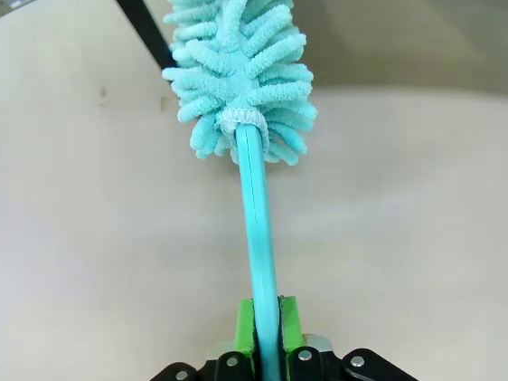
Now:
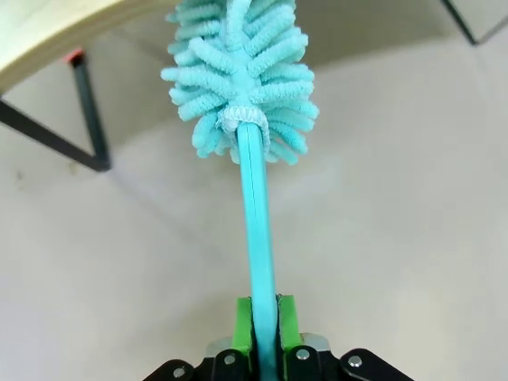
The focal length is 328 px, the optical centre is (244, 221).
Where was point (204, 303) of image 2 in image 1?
hidden
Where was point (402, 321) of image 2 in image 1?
[441, 377]
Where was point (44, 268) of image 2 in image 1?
[97, 191]
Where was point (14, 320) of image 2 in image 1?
[41, 233]
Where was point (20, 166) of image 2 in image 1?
[109, 81]
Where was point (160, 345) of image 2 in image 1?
[190, 314]
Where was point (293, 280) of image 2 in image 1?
[355, 296]
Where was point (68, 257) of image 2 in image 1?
[127, 188]
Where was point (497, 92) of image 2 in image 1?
out of view
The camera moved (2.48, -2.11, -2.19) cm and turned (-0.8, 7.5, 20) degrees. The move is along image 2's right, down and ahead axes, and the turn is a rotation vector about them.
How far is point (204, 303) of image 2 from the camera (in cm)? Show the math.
Match in image 1: hidden, so can't triangulate
Depth by eye ≈ 24.9 cm
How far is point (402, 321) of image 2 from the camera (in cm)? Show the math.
Match in image 1: (441, 377)
Lens distortion: too large to triangulate
Depth by eye ≈ 25.1 cm
